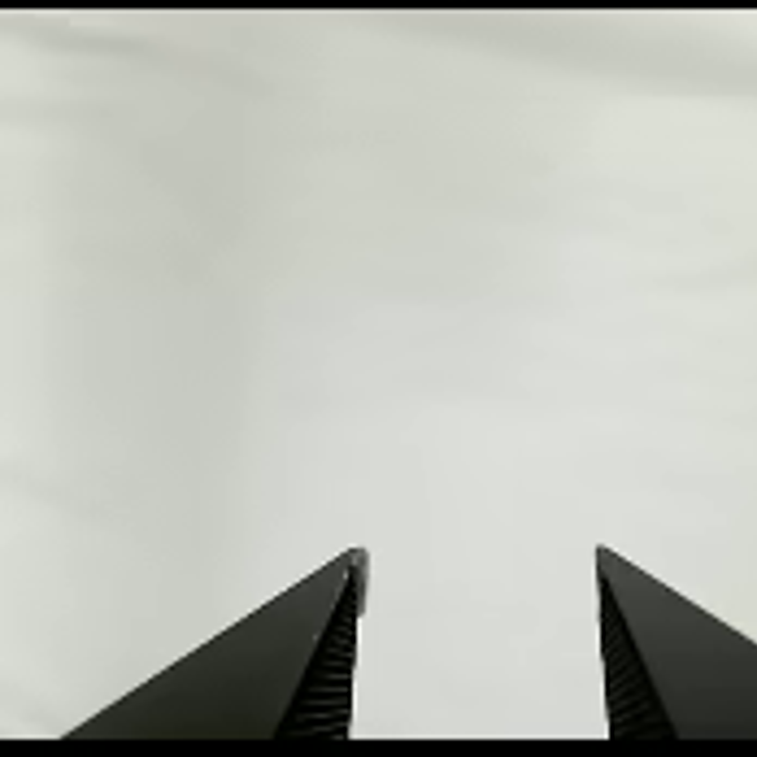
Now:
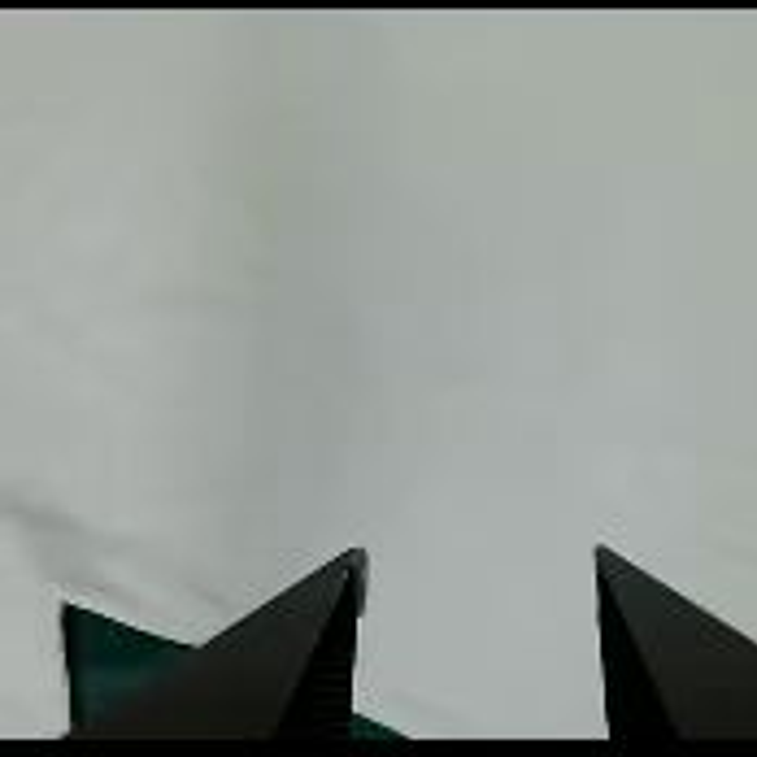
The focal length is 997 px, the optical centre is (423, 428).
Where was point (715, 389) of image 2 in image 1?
[543, 705]
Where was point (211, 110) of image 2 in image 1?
[85, 342]
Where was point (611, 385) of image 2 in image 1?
[454, 680]
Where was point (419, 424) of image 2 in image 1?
hidden
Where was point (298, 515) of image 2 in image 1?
hidden
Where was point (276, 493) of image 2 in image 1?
hidden
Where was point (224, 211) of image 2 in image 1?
[98, 437]
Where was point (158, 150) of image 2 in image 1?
[31, 362]
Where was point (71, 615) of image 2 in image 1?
out of view
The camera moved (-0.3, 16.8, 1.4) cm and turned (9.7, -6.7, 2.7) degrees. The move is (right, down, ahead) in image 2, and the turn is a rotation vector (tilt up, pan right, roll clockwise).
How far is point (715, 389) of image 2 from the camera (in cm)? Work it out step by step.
Same point in image 1: (543, 705)
Lens distortion: small
With the camera's turn undone = (543, 705) rotated by (-9.7, 6.7, -2.7) degrees = (694, 897)
Disparity in y = 897 - 389 = 508 px
Pixels from centre = 897 - 428 = 469 px
Depth = (focal length * move down - pixels from centre * move ahead) / disparity = (997 * 16.8 - 469 * 1.4) / 508 = (16749.6 - 656.6) / 508 = 16093 / 508 = 31.7 cm
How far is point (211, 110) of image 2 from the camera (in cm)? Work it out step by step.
Same point in image 1: (85, 342)
Lens distortion: small
With the camera's turn undone = (85, 342) rotated by (-9.7, 6.7, -2.7) degrees = (211, 524)
Disparity in y = 524 - 110 = 414 px
Pixels from centre = 524 - 428 = 96 px
Depth = (focal length * move down - pixels from centre * move ahead) / disparity = (997 * 16.8 - 96 * 1.4) / 414 = (16749.6 - 134.4) / 414 = 16615.2 / 414 = 40.1 cm
